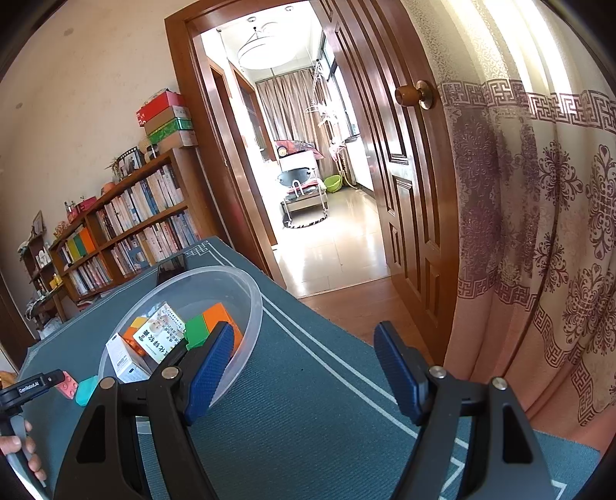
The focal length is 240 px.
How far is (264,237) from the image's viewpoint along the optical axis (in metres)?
1.47

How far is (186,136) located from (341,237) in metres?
1.74

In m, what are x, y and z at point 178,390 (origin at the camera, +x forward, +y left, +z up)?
(0.065, 0.043, -0.044)

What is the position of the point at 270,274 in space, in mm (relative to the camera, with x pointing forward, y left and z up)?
(1452, 201, -70)

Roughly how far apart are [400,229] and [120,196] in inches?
57.95

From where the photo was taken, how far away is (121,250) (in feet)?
3.79

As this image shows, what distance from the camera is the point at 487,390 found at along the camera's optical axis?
0.188 feet

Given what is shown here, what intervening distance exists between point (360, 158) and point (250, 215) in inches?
116.82

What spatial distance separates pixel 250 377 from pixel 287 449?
77mm

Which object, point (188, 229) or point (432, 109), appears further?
point (188, 229)

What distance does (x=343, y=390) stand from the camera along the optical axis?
0.16m

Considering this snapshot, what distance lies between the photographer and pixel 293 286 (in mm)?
1786

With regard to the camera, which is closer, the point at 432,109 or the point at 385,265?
the point at 432,109

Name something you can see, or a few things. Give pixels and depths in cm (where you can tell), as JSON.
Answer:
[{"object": "patterned curtain", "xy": [538, 230]}, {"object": "pink brick", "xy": [68, 384]}, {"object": "wooden door", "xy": [400, 172], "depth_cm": 75.9}, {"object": "bowl", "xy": [251, 308], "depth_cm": 20.6}]

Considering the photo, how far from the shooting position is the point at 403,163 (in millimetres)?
695

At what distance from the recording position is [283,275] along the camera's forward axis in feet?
6.52

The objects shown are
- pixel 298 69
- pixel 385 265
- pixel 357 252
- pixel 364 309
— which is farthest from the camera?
pixel 298 69

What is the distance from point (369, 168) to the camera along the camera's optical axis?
1.23 m
